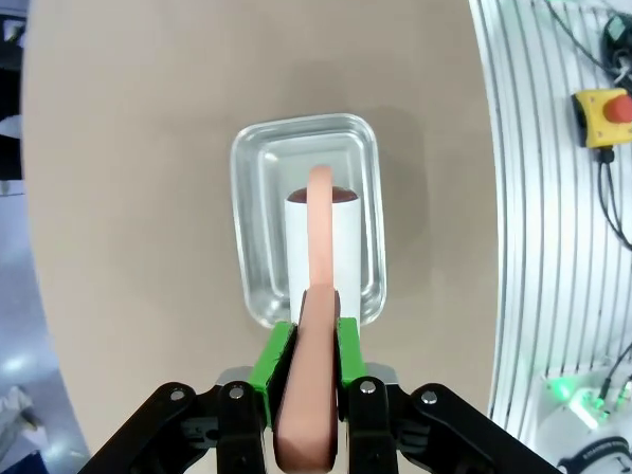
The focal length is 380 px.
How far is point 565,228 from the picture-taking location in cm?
47.8

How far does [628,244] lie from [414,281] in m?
0.39

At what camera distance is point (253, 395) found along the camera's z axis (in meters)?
0.10

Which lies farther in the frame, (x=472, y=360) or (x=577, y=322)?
(x=577, y=322)

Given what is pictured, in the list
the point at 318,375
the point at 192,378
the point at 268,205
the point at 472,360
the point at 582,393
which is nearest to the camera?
the point at 318,375

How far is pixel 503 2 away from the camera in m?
0.45

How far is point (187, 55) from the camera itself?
1.227ft

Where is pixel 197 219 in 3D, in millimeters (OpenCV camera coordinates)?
(-127, -19, 398)

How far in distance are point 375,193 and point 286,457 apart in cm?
24.4

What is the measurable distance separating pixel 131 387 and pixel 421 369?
0.37 metres

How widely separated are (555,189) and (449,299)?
0.27m

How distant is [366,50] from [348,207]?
0.22 m

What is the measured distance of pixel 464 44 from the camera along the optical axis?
0.33m

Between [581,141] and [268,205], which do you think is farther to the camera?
[581,141]

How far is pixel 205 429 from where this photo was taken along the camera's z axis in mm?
100

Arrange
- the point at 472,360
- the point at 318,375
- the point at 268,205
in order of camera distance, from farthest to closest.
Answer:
1. the point at 472,360
2. the point at 268,205
3. the point at 318,375

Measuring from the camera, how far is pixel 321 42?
35.4 centimetres

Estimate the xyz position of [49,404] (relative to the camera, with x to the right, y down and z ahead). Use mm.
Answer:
(-1431, 902, 1573)

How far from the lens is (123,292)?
16.75 inches

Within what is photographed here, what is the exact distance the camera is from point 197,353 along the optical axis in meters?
0.42

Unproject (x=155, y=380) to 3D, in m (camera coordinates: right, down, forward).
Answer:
(-0.205, 0.183, 0.438)

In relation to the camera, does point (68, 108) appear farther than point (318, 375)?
Yes

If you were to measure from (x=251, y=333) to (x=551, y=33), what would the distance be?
58.7 centimetres
